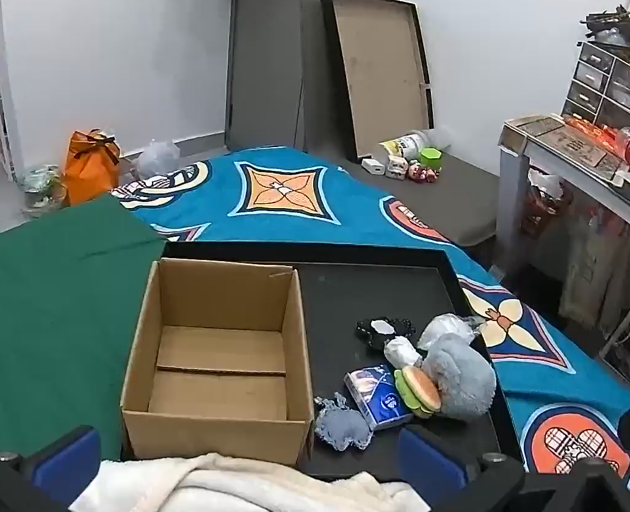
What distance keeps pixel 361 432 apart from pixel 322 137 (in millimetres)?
767

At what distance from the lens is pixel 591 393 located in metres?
0.527

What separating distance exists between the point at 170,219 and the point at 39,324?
0.283 m

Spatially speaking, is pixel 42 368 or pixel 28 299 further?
pixel 28 299

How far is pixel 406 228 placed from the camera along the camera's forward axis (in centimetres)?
77.0

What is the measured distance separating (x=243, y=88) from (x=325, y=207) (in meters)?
1.257

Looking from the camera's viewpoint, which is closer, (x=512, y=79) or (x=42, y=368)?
(x=42, y=368)

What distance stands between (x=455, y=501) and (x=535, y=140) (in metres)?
0.660

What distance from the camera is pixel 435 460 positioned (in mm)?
108

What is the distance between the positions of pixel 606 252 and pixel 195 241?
806mm

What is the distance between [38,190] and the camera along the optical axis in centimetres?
133.6

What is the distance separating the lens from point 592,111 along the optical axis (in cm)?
77.0

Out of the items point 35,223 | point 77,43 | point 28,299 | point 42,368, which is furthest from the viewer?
point 77,43

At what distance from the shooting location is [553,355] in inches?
22.91

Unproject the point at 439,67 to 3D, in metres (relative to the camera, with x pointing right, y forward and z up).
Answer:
(0.359, 1.165, 0.531)

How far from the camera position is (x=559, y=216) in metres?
0.916

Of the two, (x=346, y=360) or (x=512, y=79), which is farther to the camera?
(x=512, y=79)

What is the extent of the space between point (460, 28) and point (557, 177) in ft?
1.528

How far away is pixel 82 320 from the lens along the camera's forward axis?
0.519 metres

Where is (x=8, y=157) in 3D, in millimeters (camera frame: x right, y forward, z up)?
(-1213, 1514, 450)

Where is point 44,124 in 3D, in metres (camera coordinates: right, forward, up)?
(-0.946, 1.383, 0.510)

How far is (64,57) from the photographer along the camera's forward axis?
131.6cm

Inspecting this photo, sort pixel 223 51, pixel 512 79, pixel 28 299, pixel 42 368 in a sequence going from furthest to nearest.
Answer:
pixel 223 51, pixel 512 79, pixel 28 299, pixel 42 368
